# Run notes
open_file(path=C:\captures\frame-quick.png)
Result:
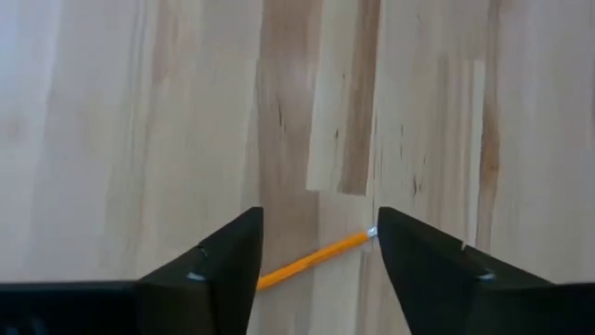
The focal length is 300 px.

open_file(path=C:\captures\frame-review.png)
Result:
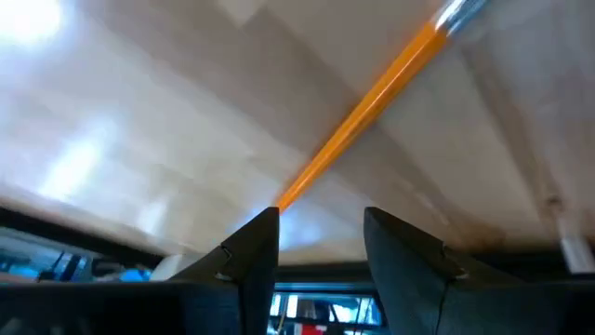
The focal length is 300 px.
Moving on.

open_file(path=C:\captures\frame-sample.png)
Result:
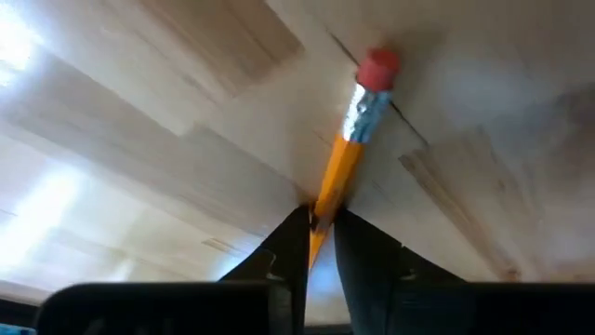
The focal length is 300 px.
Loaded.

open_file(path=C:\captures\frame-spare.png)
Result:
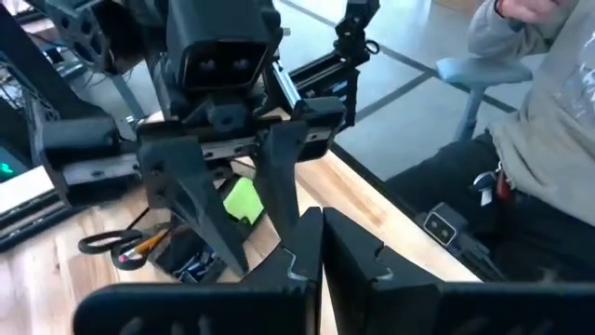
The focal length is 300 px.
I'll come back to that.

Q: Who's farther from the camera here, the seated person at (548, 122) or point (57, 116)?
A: The seated person at (548, 122).
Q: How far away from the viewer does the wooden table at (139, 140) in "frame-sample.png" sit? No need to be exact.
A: 9 cm.
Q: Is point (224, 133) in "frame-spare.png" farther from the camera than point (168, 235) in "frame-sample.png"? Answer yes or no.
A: Yes.
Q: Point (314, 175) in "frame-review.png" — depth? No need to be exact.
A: 15 cm.
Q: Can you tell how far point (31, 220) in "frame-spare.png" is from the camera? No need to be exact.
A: 52 cm.
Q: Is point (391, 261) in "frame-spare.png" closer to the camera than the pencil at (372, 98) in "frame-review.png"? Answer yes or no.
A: Yes.
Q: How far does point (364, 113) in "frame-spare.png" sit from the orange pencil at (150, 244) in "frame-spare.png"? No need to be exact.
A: 177 cm.
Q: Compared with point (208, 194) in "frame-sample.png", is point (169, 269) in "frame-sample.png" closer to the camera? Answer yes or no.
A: No.
